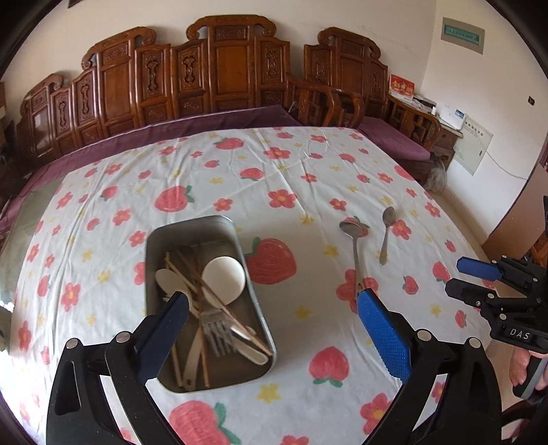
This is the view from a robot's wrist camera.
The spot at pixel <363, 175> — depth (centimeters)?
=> 48 cm, roughly.
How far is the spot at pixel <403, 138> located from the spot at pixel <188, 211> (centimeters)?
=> About 128 cm, straight-line.
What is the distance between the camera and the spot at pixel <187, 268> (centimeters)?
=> Close to 28 cm.
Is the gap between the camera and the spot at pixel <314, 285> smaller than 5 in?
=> No.
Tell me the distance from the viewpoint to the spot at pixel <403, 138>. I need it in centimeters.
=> 102 cm, roughly.
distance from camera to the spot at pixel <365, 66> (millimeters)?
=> Around 1046 mm.
